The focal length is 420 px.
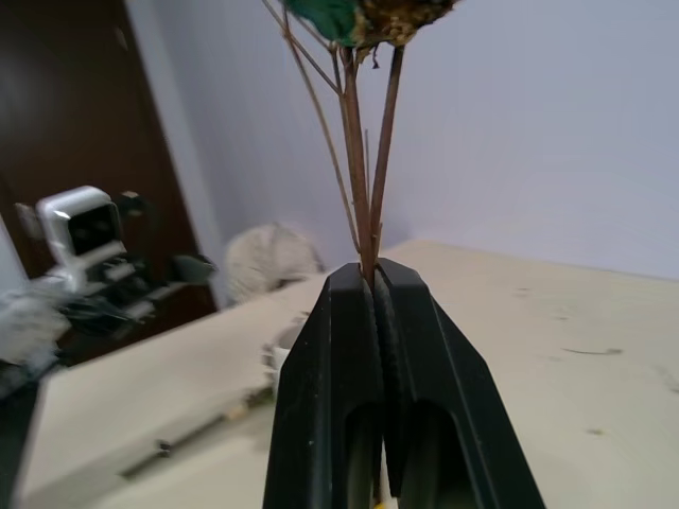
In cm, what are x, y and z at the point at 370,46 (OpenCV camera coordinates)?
(0.9, -4.6, 9.2)

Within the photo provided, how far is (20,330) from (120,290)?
10.8cm

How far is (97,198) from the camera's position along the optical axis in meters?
0.318

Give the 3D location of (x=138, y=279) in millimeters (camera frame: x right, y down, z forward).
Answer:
(-158, 21, 335)

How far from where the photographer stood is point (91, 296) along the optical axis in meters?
0.317

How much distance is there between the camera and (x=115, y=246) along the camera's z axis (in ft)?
1.107

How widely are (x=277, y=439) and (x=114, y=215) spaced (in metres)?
0.326

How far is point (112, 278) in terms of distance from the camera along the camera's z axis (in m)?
0.327

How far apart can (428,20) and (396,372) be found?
3.00 inches

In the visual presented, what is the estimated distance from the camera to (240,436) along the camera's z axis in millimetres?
412

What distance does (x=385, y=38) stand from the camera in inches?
3.57

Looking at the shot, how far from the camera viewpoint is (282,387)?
0.062m

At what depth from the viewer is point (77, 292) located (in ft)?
1.057

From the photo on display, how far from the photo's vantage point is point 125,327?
31.1 centimetres

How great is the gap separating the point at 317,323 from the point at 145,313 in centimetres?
29.7

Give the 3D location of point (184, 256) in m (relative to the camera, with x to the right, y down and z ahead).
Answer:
(-0.125, 0.002, 0.347)

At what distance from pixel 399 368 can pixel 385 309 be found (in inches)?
0.59
